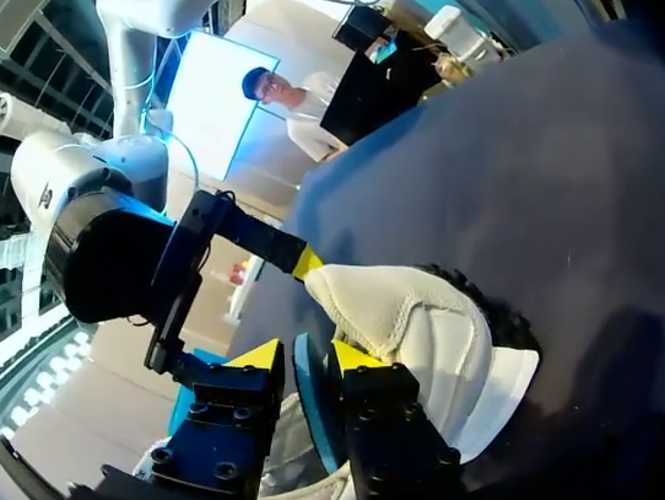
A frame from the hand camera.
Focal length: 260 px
**Question:** Is the spot at (292, 149) farther from the camera than the spot at (203, 66)? (Y/N)
**Answer:** Y

**Question:** How far into the scene is the spot at (406, 124), counting from the camera?
**Answer:** That's 0.37 m.

**Question:** distance from the spot at (203, 66) to the spot at (113, 327)?
**Answer:** Approximately 2.39 m.

